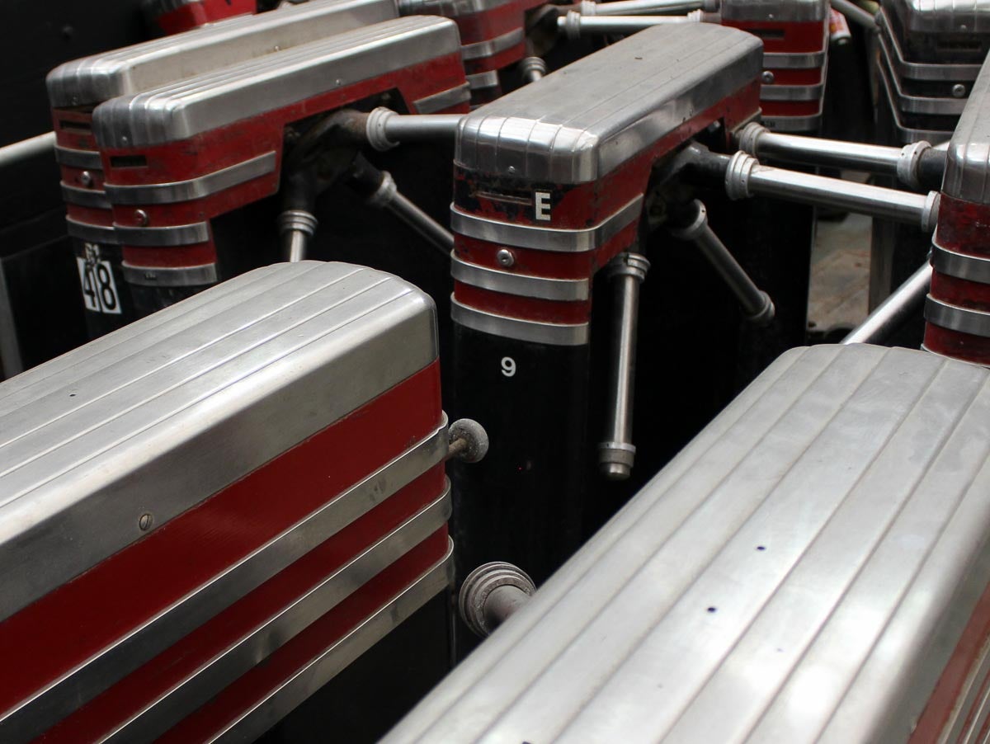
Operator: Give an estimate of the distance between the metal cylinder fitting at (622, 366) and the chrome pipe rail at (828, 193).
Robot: Looks like 0.38 m.
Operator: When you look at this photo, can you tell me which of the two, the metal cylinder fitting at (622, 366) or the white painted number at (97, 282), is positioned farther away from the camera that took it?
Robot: The farther one is the white painted number.
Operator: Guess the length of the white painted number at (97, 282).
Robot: Looks like 0.11 m.
